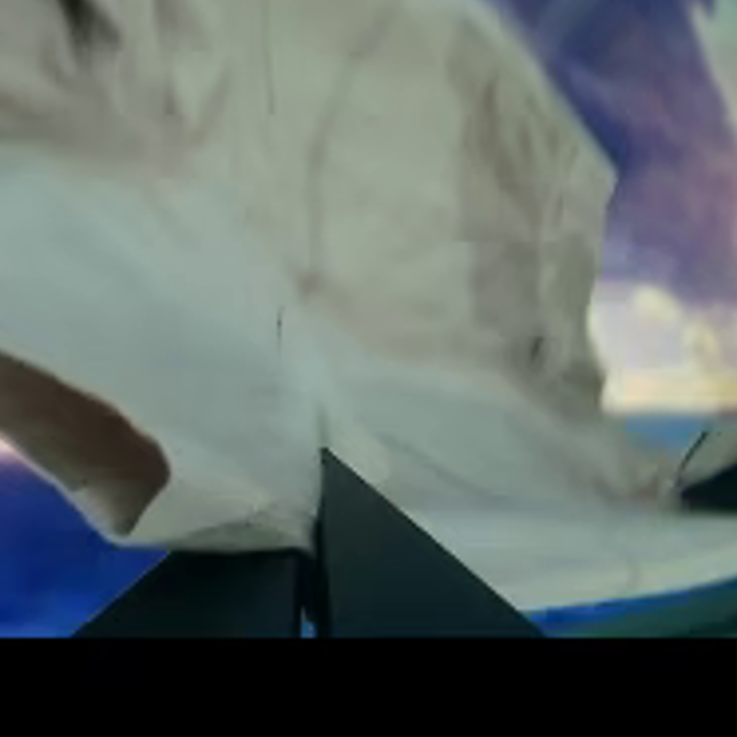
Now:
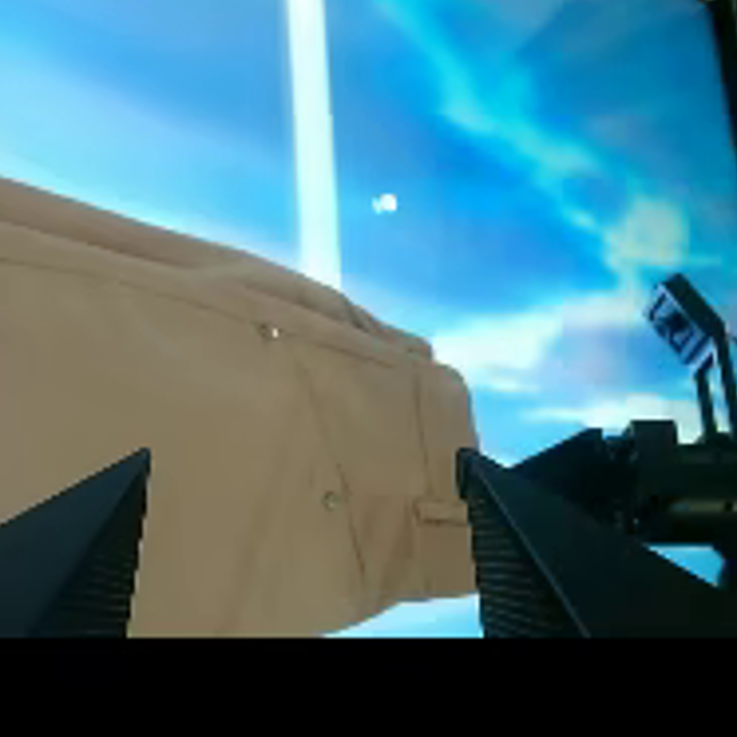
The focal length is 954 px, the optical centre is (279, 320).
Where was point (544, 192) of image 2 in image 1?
out of view
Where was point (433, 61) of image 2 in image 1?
out of view
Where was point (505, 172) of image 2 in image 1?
out of view
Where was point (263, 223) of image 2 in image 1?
out of view
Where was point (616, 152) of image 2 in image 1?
out of view
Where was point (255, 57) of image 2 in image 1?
out of view
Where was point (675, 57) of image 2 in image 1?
out of view
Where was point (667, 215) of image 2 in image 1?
out of view
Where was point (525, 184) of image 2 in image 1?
out of view
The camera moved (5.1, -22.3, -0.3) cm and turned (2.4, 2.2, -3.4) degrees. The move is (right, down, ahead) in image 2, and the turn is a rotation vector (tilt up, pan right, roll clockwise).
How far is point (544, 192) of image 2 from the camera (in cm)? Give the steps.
Match in image 1: out of view, so can't triangulate
Depth ≈ 74.3 cm
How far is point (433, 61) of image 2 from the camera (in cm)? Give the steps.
Match in image 1: out of view, so can't triangulate
Depth ≈ 69.4 cm
